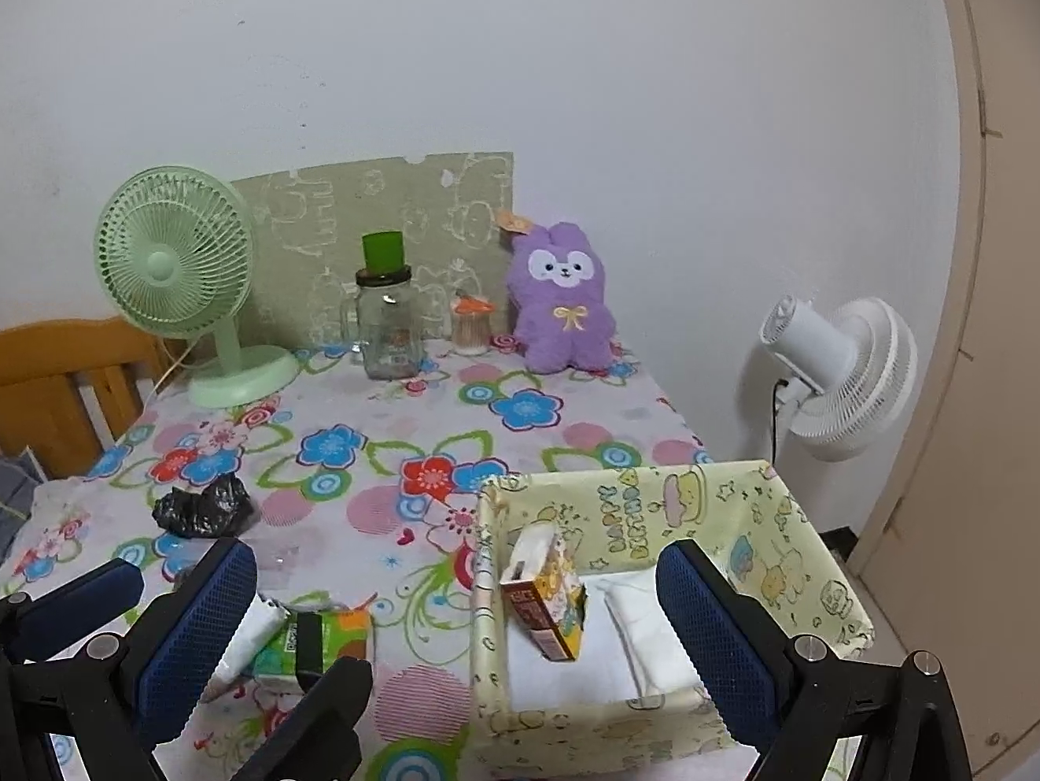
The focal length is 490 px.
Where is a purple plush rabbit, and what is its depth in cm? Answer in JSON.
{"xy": [566, 325], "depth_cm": 60.4}
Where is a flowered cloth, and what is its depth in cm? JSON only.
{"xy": [360, 475], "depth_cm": 45.9}
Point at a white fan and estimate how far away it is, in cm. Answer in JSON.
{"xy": [853, 360], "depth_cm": 56.8}
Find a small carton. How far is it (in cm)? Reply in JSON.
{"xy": [543, 588], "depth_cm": 23.8}
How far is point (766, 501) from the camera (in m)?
0.262
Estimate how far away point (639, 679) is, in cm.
23.8
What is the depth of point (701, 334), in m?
0.769
